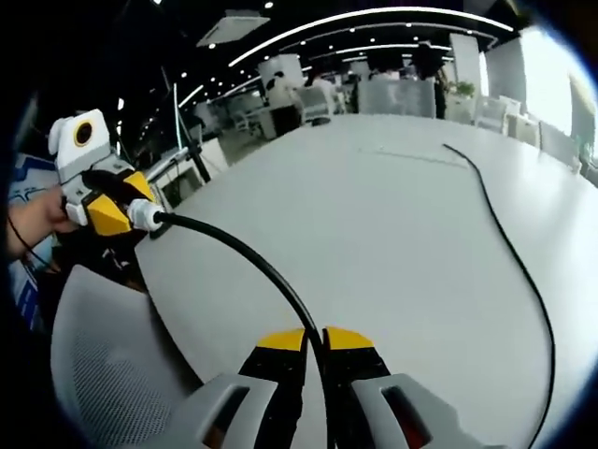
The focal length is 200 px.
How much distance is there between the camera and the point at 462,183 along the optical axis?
0.300 metres

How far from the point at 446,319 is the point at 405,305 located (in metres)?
0.049

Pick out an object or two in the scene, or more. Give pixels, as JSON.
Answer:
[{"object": "cable gland", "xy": [143, 216]}]

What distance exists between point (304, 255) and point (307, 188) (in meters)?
0.185

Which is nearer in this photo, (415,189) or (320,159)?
(415,189)

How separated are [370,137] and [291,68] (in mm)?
4310

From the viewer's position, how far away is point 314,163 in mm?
504

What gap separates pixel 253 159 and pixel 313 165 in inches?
11.62

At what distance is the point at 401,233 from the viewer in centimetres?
25.2

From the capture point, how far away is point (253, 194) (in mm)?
449

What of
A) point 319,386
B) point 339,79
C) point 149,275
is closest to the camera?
point 319,386

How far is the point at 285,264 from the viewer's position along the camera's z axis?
0.857 ft

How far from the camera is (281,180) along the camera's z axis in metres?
0.467

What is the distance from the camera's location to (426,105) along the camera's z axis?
74.7 cm

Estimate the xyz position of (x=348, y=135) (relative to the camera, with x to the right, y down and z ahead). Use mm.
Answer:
(149, -356, 654)

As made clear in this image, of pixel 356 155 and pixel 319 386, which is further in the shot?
pixel 356 155

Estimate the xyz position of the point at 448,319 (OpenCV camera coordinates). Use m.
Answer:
(0.143, 0.088, 0.147)

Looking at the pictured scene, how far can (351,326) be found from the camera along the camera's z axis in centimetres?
17.6
